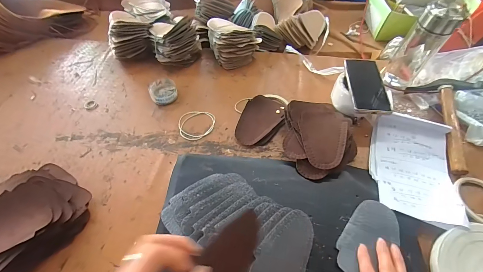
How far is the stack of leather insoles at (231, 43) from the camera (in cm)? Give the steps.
Opposite edges: (209, 41), (262, 41)
Actual size ≈ 14.6 cm
Size in the image = 262 − 209 = 53 px
Focal length ≈ 250 px
Depth = focal length × actual size ÷ size in the image = 250 × 14.6 ÷ 53 = 68.9 cm
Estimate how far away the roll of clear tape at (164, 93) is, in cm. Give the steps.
Opposite edges: (148, 92), (177, 92)
Actual size ≈ 7.2 cm
Size in the image = 177 − 148 = 29 px
Depth = focal length × actual size ÷ size in the image = 250 × 7.2 ÷ 29 = 62.1 cm
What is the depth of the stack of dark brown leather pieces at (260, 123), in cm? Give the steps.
Opposite edges: (237, 122), (284, 122)
Actual size ≈ 10.4 cm
Size in the image = 284 − 237 = 47 px
Depth = focal length × actual size ÷ size in the image = 250 × 10.4 ÷ 47 = 55.3 cm
